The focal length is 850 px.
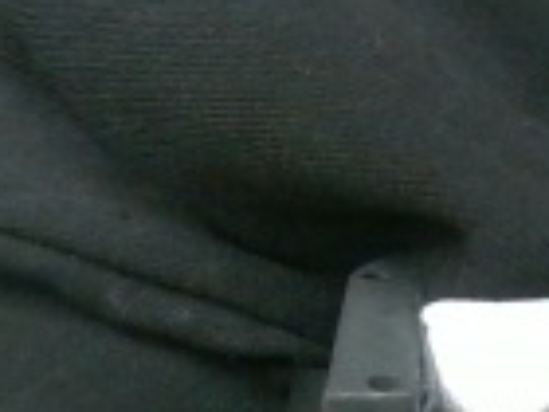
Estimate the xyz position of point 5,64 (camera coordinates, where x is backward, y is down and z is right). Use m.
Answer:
(-0.152, -0.023, -0.043)

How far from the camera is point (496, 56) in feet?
0.52

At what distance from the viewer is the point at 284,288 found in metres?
0.12

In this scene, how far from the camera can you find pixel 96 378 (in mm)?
111

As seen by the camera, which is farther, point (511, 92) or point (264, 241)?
point (511, 92)

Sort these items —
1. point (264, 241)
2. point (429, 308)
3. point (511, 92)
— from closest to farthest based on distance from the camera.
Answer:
point (429, 308)
point (264, 241)
point (511, 92)

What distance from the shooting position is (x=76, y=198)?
0.13 m

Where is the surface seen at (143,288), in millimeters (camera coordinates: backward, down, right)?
(-121, 11, -17)

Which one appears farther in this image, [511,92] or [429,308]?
[511,92]

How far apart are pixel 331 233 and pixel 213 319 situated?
0.065 feet

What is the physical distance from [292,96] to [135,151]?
29 millimetres

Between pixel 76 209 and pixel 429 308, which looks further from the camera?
pixel 76 209

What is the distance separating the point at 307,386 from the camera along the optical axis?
0.344ft

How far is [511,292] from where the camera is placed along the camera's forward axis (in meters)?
0.09

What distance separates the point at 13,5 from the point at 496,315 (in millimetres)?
87

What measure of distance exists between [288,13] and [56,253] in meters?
0.04

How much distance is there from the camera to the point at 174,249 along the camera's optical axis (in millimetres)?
124

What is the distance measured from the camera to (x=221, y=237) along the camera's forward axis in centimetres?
12.7

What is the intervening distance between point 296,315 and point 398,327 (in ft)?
0.10

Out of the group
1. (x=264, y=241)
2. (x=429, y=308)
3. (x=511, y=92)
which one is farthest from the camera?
(x=511, y=92)

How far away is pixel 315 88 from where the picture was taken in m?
0.11

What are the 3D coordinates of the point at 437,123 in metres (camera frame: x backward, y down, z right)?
(-0.109, -0.011, 0.021)
